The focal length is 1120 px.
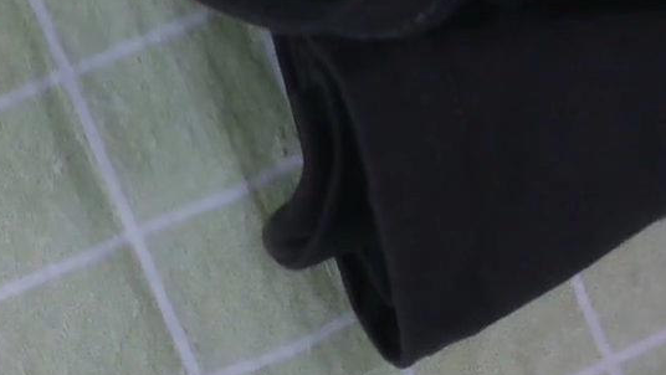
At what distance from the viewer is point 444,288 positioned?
0.244 m

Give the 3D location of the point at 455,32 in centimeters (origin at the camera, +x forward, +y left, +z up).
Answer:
(23.0, -2.4, 3.1)

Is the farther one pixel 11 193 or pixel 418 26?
pixel 11 193

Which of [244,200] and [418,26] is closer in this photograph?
[418,26]

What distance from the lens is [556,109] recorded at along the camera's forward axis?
0.799 ft

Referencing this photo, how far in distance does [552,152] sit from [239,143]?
0.226 feet

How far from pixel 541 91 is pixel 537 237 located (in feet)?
0.105

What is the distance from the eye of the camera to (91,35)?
0.248 meters

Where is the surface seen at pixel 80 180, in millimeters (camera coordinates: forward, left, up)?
(251, 57, 2)

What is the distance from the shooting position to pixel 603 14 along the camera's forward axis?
0.243 metres

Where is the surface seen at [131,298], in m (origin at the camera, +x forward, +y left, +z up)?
(0.257, 0.047, -0.026)

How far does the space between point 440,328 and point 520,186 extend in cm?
3.5

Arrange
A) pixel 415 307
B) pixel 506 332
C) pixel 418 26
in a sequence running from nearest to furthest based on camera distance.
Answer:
pixel 418 26
pixel 415 307
pixel 506 332

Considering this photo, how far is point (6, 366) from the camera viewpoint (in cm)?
25.1

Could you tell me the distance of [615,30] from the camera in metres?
0.244

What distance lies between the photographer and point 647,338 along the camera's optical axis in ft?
0.966

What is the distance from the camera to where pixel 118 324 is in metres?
0.257

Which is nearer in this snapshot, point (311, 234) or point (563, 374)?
point (311, 234)

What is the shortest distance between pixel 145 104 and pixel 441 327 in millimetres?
82

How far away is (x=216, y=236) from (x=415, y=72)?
0.064 m

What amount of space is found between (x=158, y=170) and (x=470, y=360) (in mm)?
91

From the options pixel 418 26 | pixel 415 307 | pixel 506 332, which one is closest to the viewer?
pixel 418 26

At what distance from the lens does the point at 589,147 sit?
249mm
